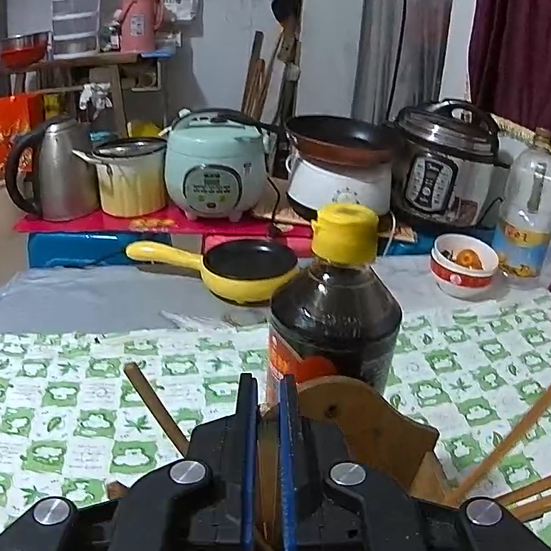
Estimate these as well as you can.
Which has fewer pixel columns between it and the image's right edge: the rice cooker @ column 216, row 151 or the kettle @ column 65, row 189?

the rice cooker

If a tape measure were stretched from the rice cooker to the kettle, which way would it unroll in the image, left or right?

left

